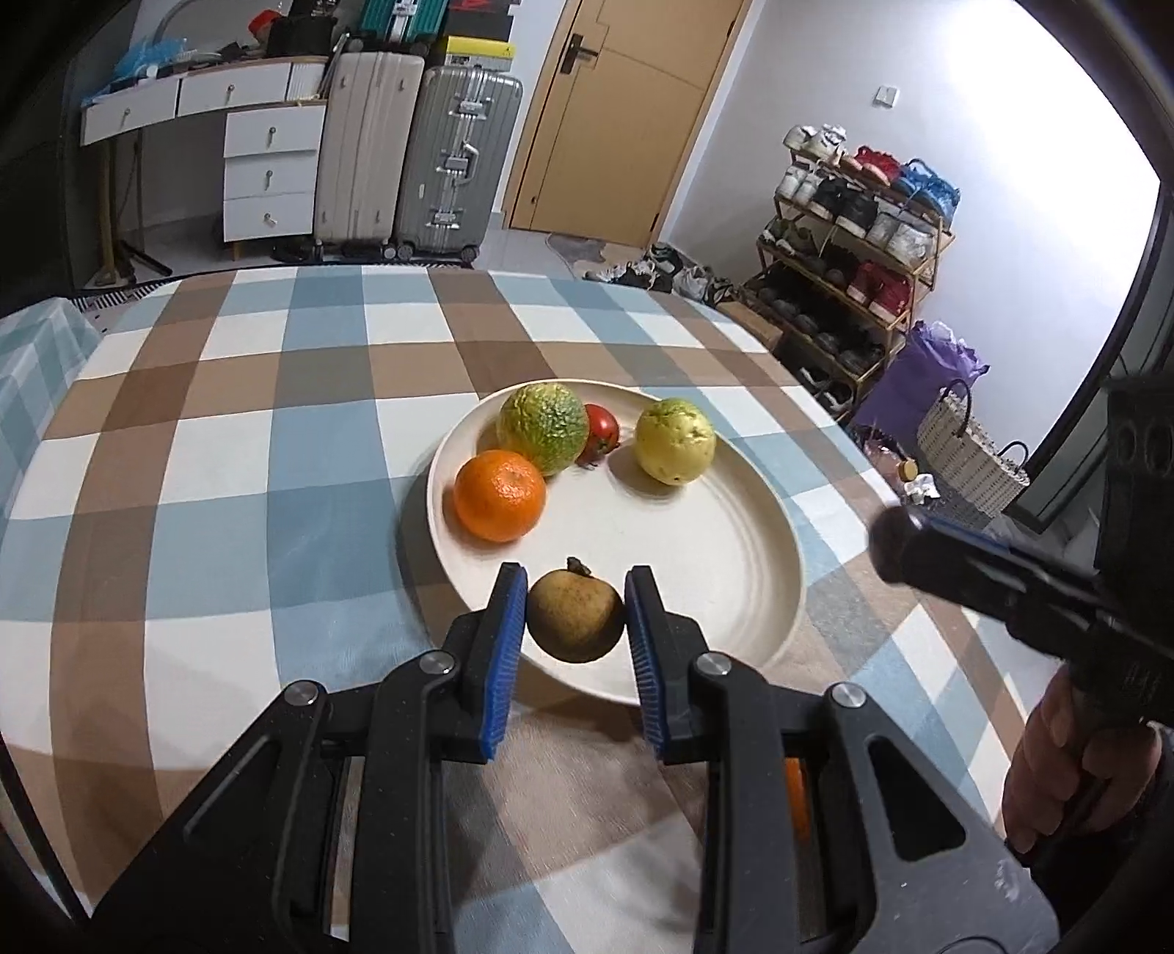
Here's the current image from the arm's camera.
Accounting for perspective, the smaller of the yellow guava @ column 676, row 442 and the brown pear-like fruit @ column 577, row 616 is the brown pear-like fruit.
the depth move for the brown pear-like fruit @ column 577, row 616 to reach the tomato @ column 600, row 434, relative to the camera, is farther
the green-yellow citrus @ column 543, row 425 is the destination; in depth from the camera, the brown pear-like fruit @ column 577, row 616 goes farther
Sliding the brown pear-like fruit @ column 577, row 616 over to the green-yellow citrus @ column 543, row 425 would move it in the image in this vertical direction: up.
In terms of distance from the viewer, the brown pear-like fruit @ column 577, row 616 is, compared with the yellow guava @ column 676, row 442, closer.
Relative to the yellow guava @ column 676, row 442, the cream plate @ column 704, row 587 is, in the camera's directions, 1.3 cm right, 7.6 cm down and 1.7 cm back.
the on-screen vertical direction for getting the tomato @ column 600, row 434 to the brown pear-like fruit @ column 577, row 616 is down
